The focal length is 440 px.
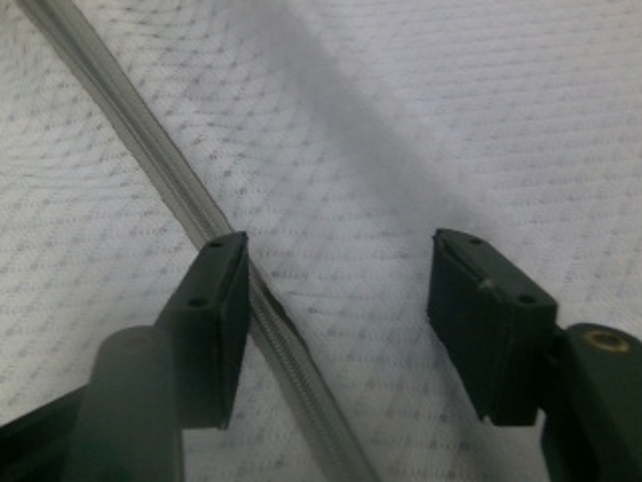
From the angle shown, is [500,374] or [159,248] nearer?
[500,374]

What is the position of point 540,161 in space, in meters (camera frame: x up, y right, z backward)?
(0.026, 0.073, -0.148)

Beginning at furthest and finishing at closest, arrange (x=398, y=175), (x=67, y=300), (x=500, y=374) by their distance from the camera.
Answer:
(x=398, y=175) → (x=67, y=300) → (x=500, y=374)

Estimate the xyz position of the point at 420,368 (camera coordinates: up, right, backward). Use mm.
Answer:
(-27, 21, -93)

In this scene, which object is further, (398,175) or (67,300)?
(398,175)

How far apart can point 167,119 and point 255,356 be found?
85 millimetres

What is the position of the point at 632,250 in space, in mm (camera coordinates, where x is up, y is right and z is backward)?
(-3, 96, -138)

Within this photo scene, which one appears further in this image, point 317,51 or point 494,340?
point 317,51

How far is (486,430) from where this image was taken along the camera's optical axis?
8.9cm

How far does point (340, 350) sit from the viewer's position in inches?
3.69

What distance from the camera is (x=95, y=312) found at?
0.094 metres

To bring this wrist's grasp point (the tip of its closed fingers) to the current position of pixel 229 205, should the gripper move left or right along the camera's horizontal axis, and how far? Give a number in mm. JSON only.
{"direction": "left", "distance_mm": 27}

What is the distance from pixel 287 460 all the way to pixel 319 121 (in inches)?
4.09

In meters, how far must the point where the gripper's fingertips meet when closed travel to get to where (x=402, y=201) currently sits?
0.025

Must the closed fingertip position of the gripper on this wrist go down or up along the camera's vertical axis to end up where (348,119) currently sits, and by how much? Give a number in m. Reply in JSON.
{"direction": "up", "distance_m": 0.050}

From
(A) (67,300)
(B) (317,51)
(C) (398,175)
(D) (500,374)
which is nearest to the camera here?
(D) (500,374)

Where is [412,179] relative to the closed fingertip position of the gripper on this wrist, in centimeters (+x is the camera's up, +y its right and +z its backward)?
(2.5, 2.1, -0.9)

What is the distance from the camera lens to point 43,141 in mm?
137

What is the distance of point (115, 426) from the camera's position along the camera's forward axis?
5.3 centimetres

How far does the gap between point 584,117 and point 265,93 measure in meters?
0.109

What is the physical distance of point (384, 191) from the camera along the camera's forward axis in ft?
0.387

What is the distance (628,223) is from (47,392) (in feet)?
0.548

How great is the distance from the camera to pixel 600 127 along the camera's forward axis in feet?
0.493

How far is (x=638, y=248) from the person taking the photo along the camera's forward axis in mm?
138

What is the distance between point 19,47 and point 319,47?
0.111 metres

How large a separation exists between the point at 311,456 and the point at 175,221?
63mm

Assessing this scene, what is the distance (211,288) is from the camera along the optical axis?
0.077m
